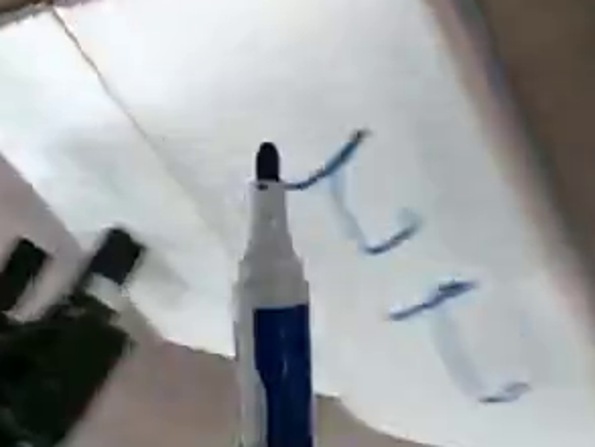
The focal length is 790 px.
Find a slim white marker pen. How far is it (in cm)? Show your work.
Location: (273, 317)
Endpoints: (239, 418), (310, 416)
Size in the image = √((310 − 239)² + (418 − 416)²) = 71 px
True size ≈ 1.3 cm
Depth = focal length × true size ÷ size in the image = 790 × 1.3 ÷ 71 = 14.5 cm
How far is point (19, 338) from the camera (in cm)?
34.0
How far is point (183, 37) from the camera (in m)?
0.224
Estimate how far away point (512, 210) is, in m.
0.203
